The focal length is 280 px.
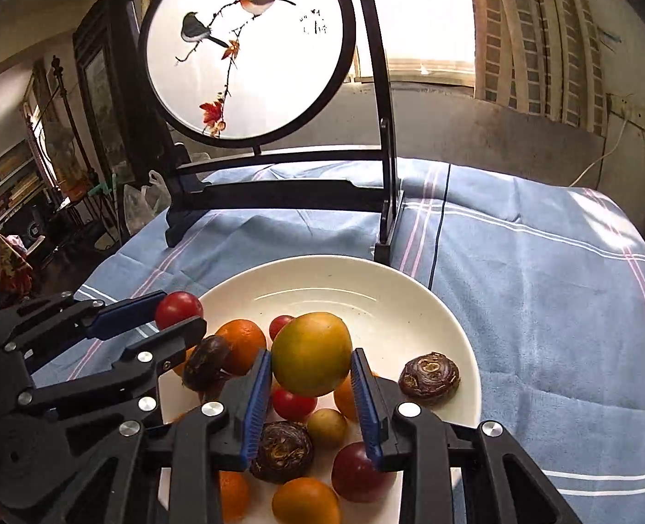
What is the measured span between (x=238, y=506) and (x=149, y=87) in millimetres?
484

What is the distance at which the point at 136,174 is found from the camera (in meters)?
1.266

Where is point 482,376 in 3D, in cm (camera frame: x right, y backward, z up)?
(12.7, -18.3, -8.7)

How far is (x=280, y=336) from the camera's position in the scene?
119 mm

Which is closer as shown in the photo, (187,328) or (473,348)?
(187,328)

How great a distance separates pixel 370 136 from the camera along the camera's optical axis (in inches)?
37.58

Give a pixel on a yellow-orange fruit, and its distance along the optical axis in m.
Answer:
(311, 353), 0.109 m

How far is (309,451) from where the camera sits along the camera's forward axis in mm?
143

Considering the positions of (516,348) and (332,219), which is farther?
(332,219)

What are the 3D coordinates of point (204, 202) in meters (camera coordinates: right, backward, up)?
(-0.196, -0.437, 0.103)

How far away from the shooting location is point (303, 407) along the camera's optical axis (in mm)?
167

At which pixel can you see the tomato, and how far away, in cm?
(178, 310), 14.3 cm

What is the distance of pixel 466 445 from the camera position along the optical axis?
61 millimetres

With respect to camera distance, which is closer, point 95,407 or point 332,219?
point 95,407

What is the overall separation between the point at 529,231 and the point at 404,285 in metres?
0.238

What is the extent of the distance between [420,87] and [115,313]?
99.0 centimetres

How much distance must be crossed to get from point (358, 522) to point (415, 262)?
0.253 meters

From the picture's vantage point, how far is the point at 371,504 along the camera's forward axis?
12.2 centimetres

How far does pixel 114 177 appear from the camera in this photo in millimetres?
1354
